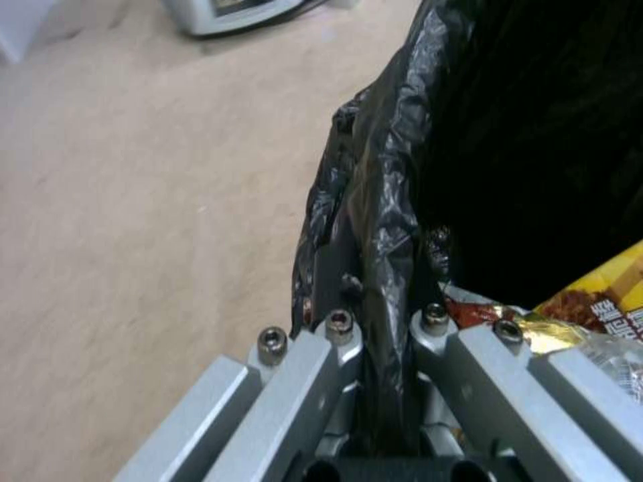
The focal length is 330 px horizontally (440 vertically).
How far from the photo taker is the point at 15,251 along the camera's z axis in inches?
25.38

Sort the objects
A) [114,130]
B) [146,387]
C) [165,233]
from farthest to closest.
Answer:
1. [114,130]
2. [165,233]
3. [146,387]

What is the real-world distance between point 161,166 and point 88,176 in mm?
180

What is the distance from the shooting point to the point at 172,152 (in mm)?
730

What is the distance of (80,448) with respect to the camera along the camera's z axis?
436mm

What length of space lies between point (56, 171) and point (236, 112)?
1.438ft

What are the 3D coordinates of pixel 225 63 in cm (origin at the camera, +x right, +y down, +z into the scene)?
(-26.0, -37.4, 89.3)

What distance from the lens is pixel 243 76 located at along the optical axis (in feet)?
2.769

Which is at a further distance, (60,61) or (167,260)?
(60,61)

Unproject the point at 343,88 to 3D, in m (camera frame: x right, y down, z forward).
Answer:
(0.054, -0.273, 0.757)

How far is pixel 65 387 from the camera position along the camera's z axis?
1.585 feet

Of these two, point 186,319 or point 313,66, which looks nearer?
point 186,319

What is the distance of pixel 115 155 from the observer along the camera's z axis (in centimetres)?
75.6

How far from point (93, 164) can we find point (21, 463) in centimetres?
49.7

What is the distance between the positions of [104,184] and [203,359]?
0.447 m

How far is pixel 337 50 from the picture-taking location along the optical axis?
84.3cm

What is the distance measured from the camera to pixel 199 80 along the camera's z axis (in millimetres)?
869

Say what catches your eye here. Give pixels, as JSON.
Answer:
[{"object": "black liner", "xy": [382, 201]}, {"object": "yellow snack wrapper", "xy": [603, 295]}]
